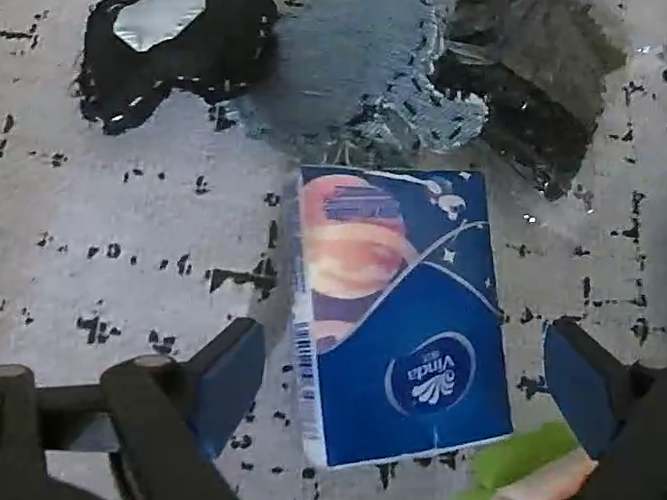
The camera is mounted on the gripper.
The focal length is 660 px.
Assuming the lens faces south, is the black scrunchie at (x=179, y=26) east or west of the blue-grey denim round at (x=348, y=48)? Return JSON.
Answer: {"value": "east"}
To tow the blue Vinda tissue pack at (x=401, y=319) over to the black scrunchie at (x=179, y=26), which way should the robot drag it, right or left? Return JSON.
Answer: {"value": "left"}
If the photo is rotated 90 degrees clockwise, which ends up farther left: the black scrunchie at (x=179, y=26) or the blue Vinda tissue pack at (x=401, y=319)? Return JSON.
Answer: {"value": "the blue Vinda tissue pack"}
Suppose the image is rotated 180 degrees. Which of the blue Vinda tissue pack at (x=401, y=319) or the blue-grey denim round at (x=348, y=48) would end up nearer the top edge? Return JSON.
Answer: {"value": "the blue Vinda tissue pack"}
